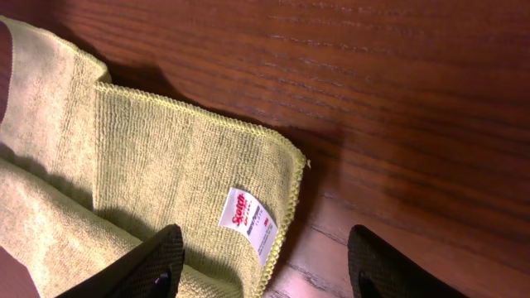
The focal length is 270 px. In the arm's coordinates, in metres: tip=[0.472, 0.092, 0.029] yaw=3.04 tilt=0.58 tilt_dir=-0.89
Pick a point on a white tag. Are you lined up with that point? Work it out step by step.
White tag: at (245, 218)
Going straight down, the gripper lands at: (282, 229)
Error right in the picture: about -0.028 m
Error up in the picture: about -0.004 m
Picture right, in the arm's axes = (cos(yaw), sin(yaw)) = (cos(3.04), sin(3.04)) = (-0.995, 0.101)
Picture up, in the arm's axes = (-sin(yaw), cos(yaw)) = (-0.101, -0.995)
Move = error right * picture right + error up * picture up = -0.028 * (-0.995, 0.101) + (-0.004) * (-0.101, -0.995) = (0.028, 0.001) m
Goal = tip + move = (0.472, 0.092) + (0.028, 0.001) = (0.500, 0.093) m
Length of the move = sqrt(0.028^2 + 0.001^2) = 0.028 m
Lined up (within 0.02 m)? 0.028 >= 0.02, so no
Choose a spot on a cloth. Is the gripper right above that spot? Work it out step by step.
Cloth: at (118, 151)
Going straight down, the gripper lands at: (282, 229)
Error right in the picture: about -0.120 m
Error up in the picture: about 0.029 m
Picture right, in the arm's axes = (cos(yaw), sin(yaw)) = (cos(3.04), sin(3.04)) = (-0.995, 0.101)
Picture up, in the arm's axes = (-sin(yaw), cos(yaw)) = (-0.101, -0.995)
Move = error right * picture right + error up * picture up = -0.120 * (-0.995, 0.101) + 0.029 * (-0.101, -0.995) = (0.116, -0.041) m
Goal = tip + move = (0.472, 0.092) + (0.116, -0.041) = (0.588, 0.051) m
Length of the move = sqrt(0.116^2 + (-0.041)^2) = 0.123 m
Lined up (within 0.02 m)? 0.123 >= 0.02, so no
